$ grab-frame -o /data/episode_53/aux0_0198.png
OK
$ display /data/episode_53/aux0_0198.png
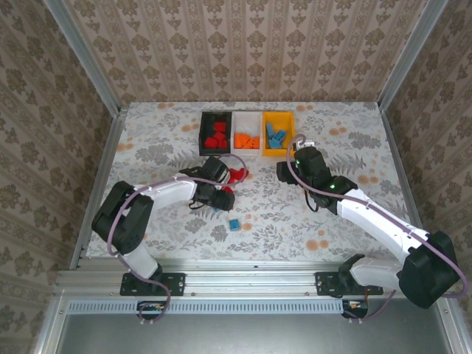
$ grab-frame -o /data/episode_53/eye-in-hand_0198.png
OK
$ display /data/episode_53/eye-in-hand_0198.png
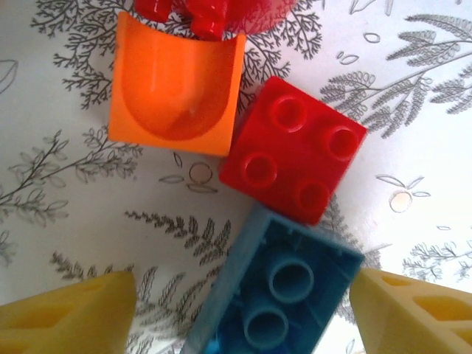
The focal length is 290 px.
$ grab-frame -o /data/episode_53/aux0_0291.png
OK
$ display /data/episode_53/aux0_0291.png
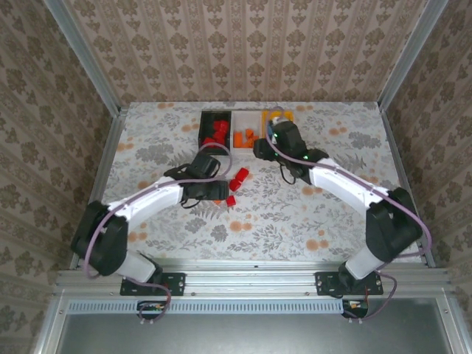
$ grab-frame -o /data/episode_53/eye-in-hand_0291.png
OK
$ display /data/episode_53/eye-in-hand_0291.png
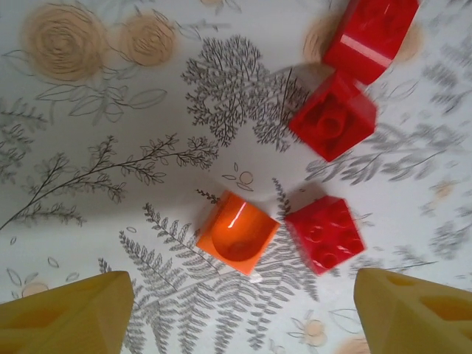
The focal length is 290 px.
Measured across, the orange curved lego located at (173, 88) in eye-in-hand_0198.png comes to 3.2 centimetres.
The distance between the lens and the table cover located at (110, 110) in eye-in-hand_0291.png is 15.0 centimetres.
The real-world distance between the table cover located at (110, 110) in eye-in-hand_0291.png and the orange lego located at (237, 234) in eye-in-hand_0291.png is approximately 9.2 centimetres.
